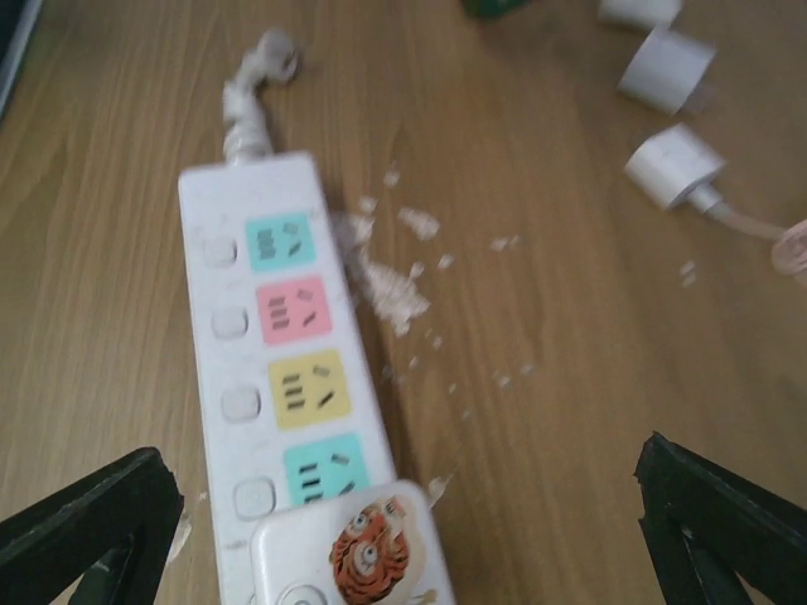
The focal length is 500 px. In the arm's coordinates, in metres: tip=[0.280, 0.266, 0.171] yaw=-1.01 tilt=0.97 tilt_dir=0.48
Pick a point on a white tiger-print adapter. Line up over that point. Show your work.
White tiger-print adapter: pixel (358, 548)
Spot straight below the gripper: (385, 511)
Error right in the picture ≈ -0.008 m
Error up in the picture ≈ -0.010 m
Picture right, in the arm's axes = (cos(yaw), sin(yaw)) = (cos(-1.01), sin(-1.01)) = (0.532, -0.847)
Picture up, in the arm's axes = (-sin(yaw), cos(yaw)) = (0.847, 0.532)
Move = error right × picture right + error up × picture up = -0.008 × (0.532, -0.847) + (-0.010) × (0.847, 0.532) = (-0.013, 0.001) m
New position = tip + move = (0.280, 0.266) + (-0.013, 0.001) = (0.267, 0.267) m
Distance to move = √((-0.013)² + 0.001²) = 0.013 m
Lined up before the move (within 0.02 m)? 0.013 < 0.02, so yes
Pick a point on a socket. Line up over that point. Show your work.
Socket: pixel (259, 315)
Spot straight below the gripper: (385, 511)
Error right in the picture ≈ -0.059 m
Error up in the picture ≈ 0.095 m
Picture right, in the arm's axes = (cos(yaw), sin(yaw)) = (cos(-1.01), sin(-1.01)) = (0.532, -0.847)
Picture up, in the arm's axes = (-sin(yaw), cos(yaw)) = (0.847, 0.532)
Move = error right × picture right + error up × picture up = -0.059 × (0.532, -0.847) + 0.095 × (0.847, 0.532) = (0.049, 0.101) m
New position = tip + move = (0.280, 0.266) + (0.049, 0.101) = (0.329, 0.367) m
Distance to move = √(0.049² + 0.101²) = 0.112 m
Lined up before the move (within 0.02 m)? 0.112 ≥ 0.02, so no
